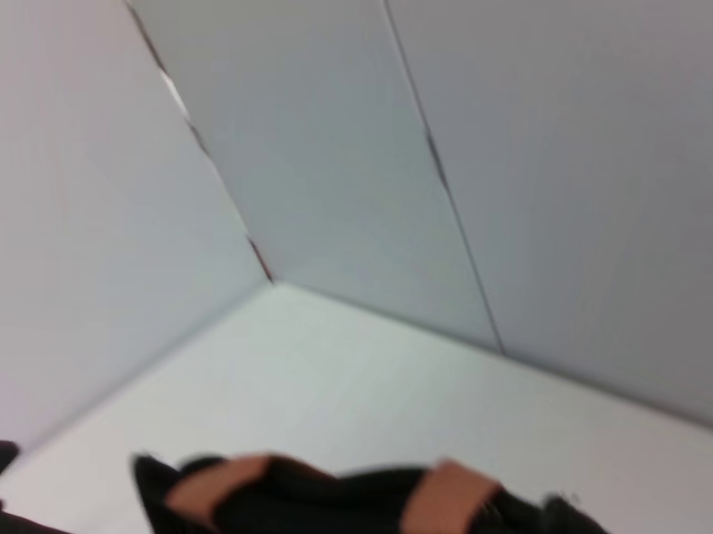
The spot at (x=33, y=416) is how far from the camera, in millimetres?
About 750mm.
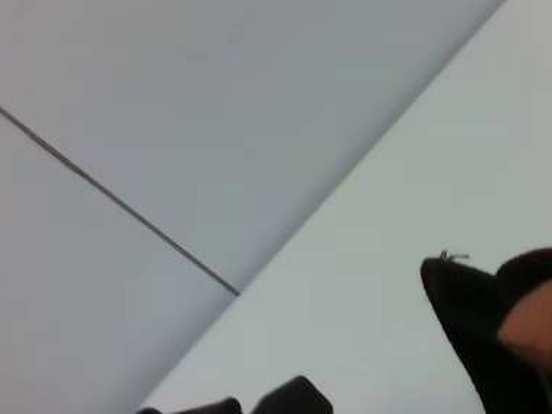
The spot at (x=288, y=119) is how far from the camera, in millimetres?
About 706mm.
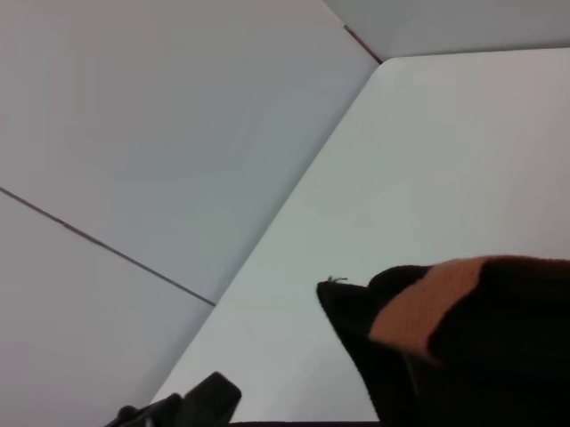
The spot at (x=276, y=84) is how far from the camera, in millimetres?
About 680mm.
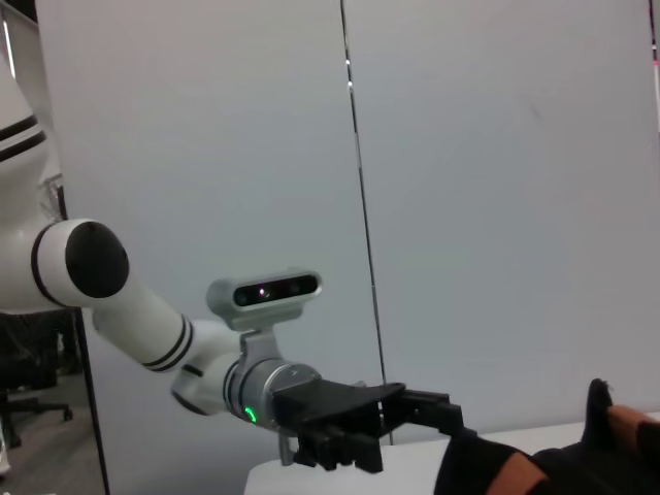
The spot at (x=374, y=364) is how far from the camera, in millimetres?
About 830mm.
